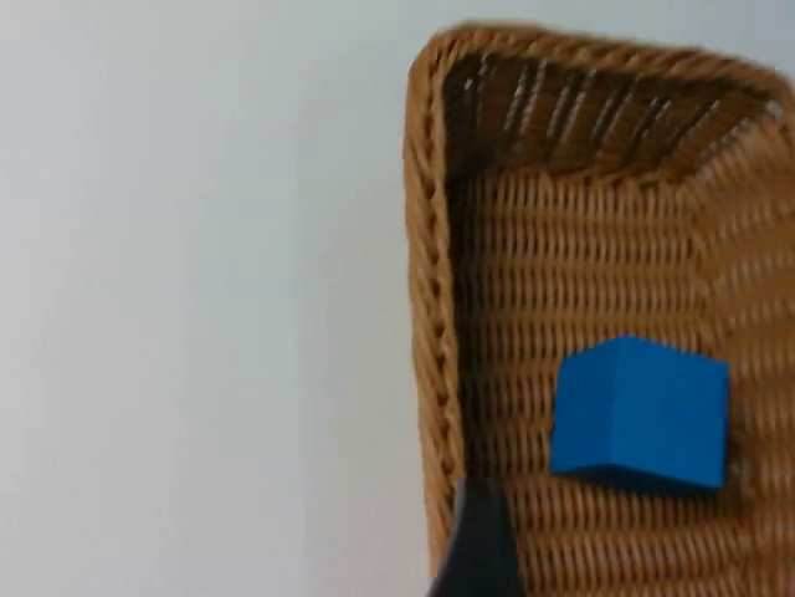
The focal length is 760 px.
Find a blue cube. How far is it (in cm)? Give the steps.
Pixel: (640, 412)
Endpoints: (553, 409), (729, 420)
Span in pixels = √((729 - 553)² + (420 - 409)²) = 176 px
Physical span ≈ 7.3 cm
Distance from the camera = focal length × physical span / span in pixels = 760 × 7.3 / 176 = 31.5 cm
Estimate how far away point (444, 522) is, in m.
0.271
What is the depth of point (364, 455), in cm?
33.5
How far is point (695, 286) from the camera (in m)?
0.391
